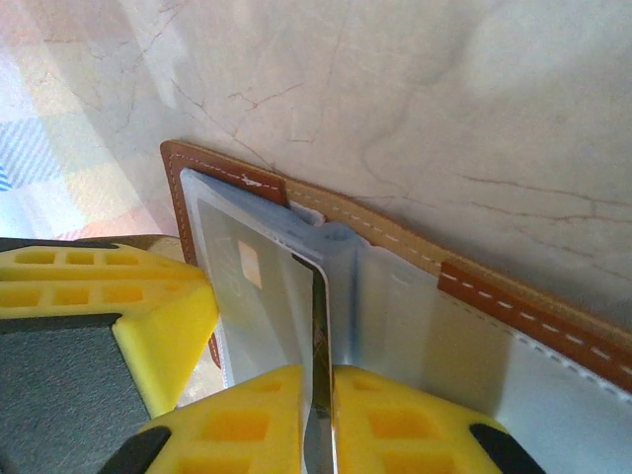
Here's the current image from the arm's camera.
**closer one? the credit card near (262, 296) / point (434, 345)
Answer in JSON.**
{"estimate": "point (434, 345)"}

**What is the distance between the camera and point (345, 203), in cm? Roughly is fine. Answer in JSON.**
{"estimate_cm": 8}

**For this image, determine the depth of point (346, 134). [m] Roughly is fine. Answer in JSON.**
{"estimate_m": 0.08}

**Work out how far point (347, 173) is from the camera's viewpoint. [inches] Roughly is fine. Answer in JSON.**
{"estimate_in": 3}

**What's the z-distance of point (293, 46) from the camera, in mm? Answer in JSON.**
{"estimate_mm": 76}

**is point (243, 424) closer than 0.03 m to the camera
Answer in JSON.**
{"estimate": false}

